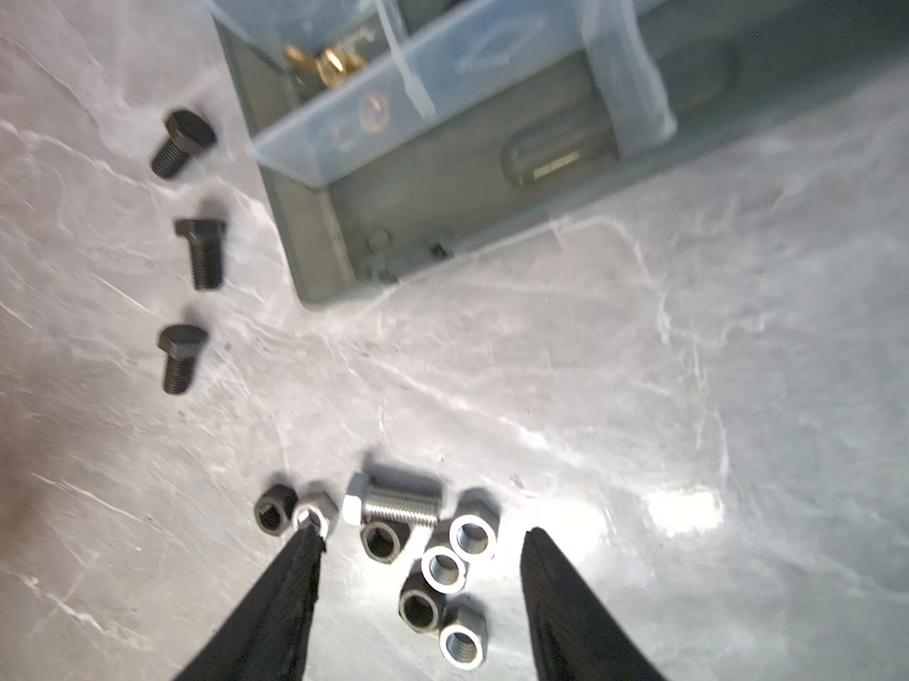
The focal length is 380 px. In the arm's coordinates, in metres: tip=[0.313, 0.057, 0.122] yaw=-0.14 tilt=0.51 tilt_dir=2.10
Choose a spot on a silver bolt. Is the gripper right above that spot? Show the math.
Silver bolt: at (372, 502)
Where the gripper would land: (485, 418)
Gap right in the image ≈ -0.056 m
Gap up in the image ≈ -0.041 m
Image right, in the arm's axes = (cos(yaw), sin(yaw)) = (cos(-0.14), sin(-0.14)) = (0.990, -0.140)
Image up, in the arm's axes = (-sin(yaw), cos(yaw)) = (0.140, 0.990)
Move = gap right × image right + gap up × image up = -0.056 × (0.990, -0.140) + (-0.041) × (0.140, 0.990) = (-0.061, -0.033) m
Goal = tip + move = (0.313, 0.057) + (-0.061, -0.033) = (0.252, 0.024) m
Distance to move = √((-0.061)² + (-0.033)²) = 0.069 m
Lined up (within 0.02 m)? 0.069 ≥ 0.02, so no
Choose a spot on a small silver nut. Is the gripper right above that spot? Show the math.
Small silver nut: at (463, 634)
Where the gripper would land: (485, 418)
Gap right in the image ≈ -0.009 m
Gap up in the image ≈ -0.108 m
Image right, in the arm's axes = (cos(yaw), sin(yaw)) = (cos(-0.14), sin(-0.14)) = (0.990, -0.140)
Image up, in the arm's axes = (-sin(yaw), cos(yaw)) = (0.140, 0.990)
Move = gap right × image right + gap up × image up = -0.009 × (0.990, -0.140) + (-0.108) × (0.140, 0.990) = (-0.024, -0.106) m
Goal = tip + move = (0.313, 0.057) + (-0.024, -0.106) = (0.289, -0.049) m
Distance to move = √((-0.024)² + (-0.106)²) = 0.109 m
Lined up (within 0.02 m)? 0.109 ≥ 0.02, so no
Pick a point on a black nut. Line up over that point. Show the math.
Black nut: at (274, 507)
Where the gripper would land: (485, 418)
Gap right in the image ≈ -0.126 m
Gap up in the image ≈ -0.060 m
Image right, in the arm's axes = (cos(yaw), sin(yaw)) = (cos(-0.14), sin(-0.14)) = (0.990, -0.140)
Image up, in the arm's axes = (-sin(yaw), cos(yaw)) = (0.140, 0.990)
Move = gap right × image right + gap up × image up = -0.126 × (0.990, -0.140) + (-0.060) × (0.140, 0.990) = (-0.133, -0.042) m
Goal = tip + move = (0.313, 0.057) + (-0.133, -0.042) = (0.180, 0.015) m
Distance to move = √((-0.133)² + (-0.042)²) = 0.139 m
Lined up to begin with (within 0.02 m)? 0.139 ≥ 0.02, so no
